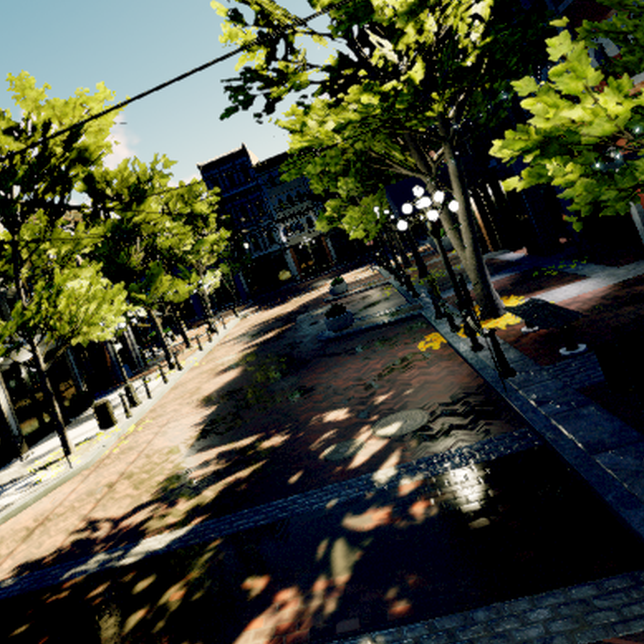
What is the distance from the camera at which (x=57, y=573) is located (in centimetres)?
871

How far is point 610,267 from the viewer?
48.8 feet

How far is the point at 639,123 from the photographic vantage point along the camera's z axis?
14.2ft

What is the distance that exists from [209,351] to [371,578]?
21759 mm

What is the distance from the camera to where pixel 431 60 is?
10938 millimetres

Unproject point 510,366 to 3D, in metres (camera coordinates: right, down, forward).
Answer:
(3.32, 0.72, 10.46)

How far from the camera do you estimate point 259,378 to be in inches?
680

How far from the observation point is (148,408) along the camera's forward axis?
1853 cm

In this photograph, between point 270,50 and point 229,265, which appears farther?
point 229,265

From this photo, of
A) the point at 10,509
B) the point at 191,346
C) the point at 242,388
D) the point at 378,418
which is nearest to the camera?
the point at 378,418

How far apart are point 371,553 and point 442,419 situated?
3416 mm

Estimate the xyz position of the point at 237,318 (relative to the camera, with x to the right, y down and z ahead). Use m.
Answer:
(-5.99, -0.34, 36.52)

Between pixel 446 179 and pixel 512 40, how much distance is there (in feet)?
37.2

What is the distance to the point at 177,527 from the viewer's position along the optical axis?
8931 mm

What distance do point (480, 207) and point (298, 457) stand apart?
17.5m

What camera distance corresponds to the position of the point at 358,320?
2009cm

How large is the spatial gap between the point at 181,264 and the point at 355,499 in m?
29.3

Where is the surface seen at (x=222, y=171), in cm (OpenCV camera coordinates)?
(-1003, -1517, 5081)

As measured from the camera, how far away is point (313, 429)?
11.2 m

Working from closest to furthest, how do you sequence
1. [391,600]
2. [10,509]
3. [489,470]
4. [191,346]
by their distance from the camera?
1. [391,600]
2. [489,470]
3. [10,509]
4. [191,346]

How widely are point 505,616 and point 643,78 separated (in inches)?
464

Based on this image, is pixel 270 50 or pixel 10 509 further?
pixel 270 50

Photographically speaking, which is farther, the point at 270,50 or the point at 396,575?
the point at 270,50
